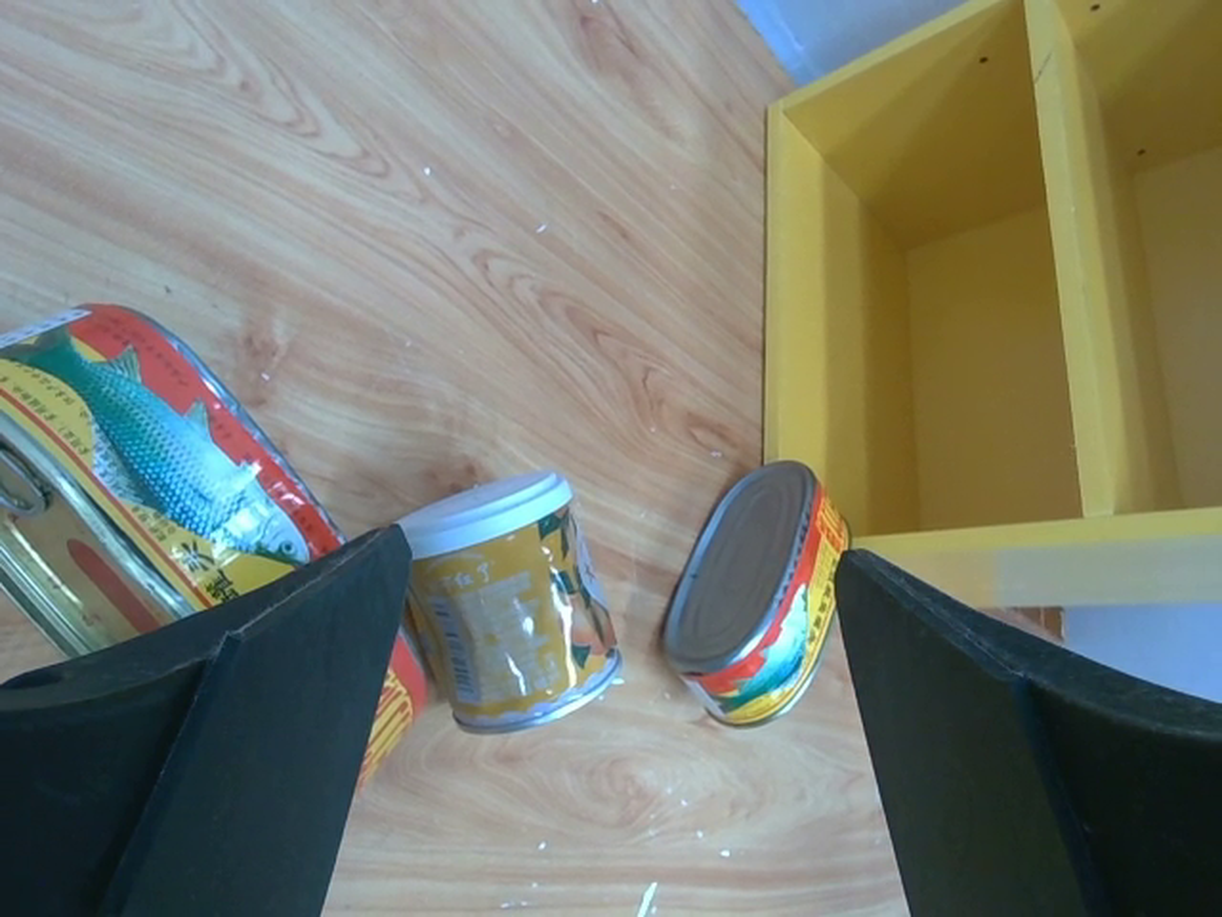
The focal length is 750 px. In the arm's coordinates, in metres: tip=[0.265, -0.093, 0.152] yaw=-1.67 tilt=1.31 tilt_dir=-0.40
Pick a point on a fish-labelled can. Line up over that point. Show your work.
Fish-labelled can: at (749, 621)
Going straight down, the gripper lands at: (290, 603)
Error right in the picture ≈ 0.191 m
Error up in the picture ≈ 0.008 m, after correcting for the viewing angle (in raw pixels, the point is below the landing spot)
Picture right, in the arm's axes = (cos(yaw), sin(yaw)) = (cos(-1.67), sin(-1.67)) = (-0.099, -0.995)
Picture up, in the arm's axes = (-sin(yaw), cos(yaw)) = (0.995, -0.099)
Move = error right × picture right + error up × picture up = 0.191 × (-0.099, -0.995) + 0.008 × (0.995, -0.099) = (-0.011, -0.191) m
New position = tip + move = (0.265, -0.093) + (-0.011, -0.191) = (0.254, -0.284) m
Distance to move = √((-0.011)² + (-0.191)²) = 0.191 m
Lined up before the move (within 0.02 m)? 0.191 ≥ 0.02, so no
